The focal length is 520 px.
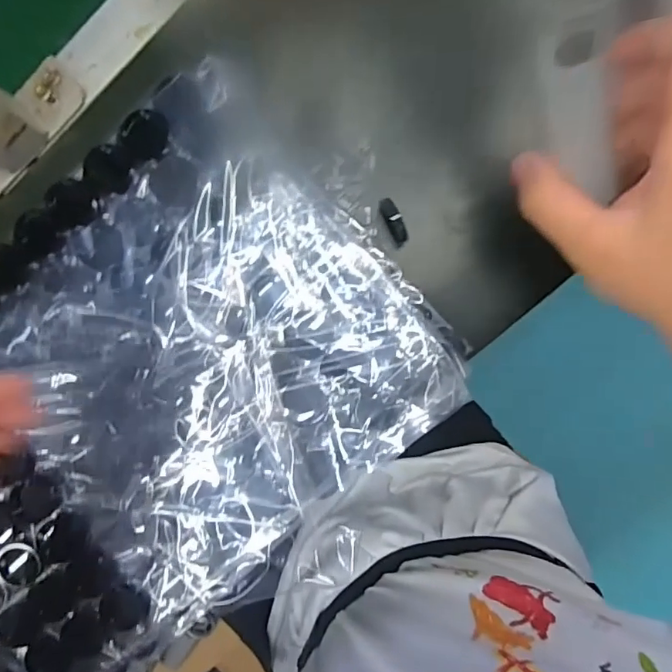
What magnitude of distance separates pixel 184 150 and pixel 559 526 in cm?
47.0

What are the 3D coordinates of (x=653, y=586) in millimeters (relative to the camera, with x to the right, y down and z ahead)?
(308, 247, 521)

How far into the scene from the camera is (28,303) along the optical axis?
33.2cm

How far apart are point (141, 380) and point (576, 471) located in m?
0.472

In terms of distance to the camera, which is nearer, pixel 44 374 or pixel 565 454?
pixel 44 374

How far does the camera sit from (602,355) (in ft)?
1.847

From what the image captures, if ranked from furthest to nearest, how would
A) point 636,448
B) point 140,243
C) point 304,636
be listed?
1. point 636,448
2. point 304,636
3. point 140,243

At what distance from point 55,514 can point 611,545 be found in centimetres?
52.7

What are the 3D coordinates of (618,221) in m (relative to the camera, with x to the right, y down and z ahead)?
(0.128, -0.051, 0.253)

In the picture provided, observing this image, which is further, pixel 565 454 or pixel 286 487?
pixel 565 454

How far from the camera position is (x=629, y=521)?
0.537 metres

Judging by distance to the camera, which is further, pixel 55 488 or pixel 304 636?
pixel 304 636

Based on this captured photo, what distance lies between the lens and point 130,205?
32.6cm

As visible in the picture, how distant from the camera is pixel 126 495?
0.333 meters

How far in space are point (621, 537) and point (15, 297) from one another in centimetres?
58.8

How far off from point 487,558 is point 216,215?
0.310 metres

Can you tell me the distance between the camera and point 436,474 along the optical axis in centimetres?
51.0

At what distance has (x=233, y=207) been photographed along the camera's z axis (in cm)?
32.5

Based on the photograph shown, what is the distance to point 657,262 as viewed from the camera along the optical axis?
24.8cm

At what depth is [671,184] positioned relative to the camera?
0.240 m

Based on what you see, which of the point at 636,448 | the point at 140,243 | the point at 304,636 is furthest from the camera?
the point at 636,448

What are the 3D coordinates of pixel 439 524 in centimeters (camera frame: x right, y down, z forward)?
(8.6, 16.3, 44.8)

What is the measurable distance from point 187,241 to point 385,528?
296mm
